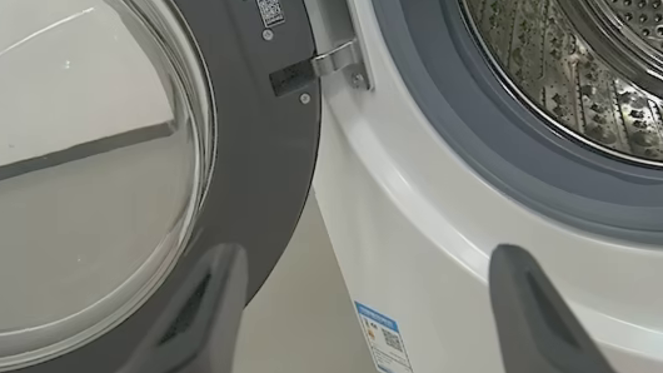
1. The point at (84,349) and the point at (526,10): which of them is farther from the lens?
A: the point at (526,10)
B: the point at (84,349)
A
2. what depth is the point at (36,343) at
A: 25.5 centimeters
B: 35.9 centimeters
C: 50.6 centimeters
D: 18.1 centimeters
B
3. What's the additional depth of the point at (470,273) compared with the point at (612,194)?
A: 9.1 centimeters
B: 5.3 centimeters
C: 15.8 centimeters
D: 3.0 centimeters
A
